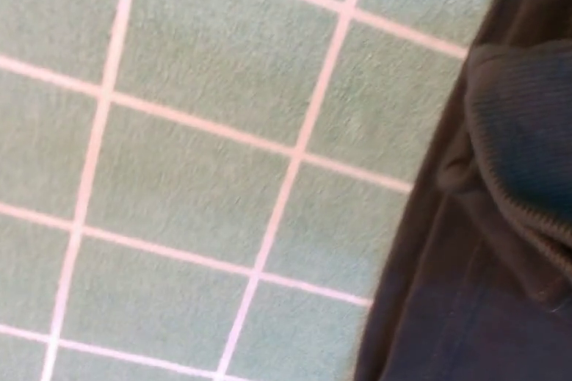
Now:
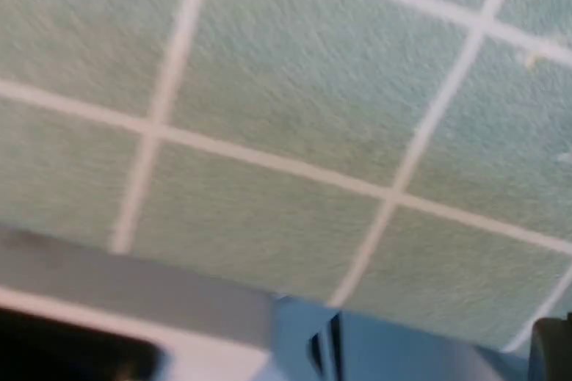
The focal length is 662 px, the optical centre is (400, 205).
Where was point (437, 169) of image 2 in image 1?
out of view
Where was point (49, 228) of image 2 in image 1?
out of view
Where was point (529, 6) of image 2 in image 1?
out of view
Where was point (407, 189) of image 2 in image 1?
out of view
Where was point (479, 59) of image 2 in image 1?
out of view
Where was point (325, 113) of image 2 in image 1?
out of view
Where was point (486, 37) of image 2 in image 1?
out of view
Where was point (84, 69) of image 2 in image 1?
out of view
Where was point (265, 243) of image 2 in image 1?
out of view
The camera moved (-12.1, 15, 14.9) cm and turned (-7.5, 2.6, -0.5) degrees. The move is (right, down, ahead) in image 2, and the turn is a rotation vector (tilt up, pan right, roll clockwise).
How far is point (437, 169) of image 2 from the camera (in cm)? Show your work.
In image 1: out of view, so can't triangulate
Depth by eye ≈ 13.5 cm
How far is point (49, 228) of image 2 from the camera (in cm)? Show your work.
In image 1: out of view, so can't triangulate
Depth by eye ≈ 13.1 cm
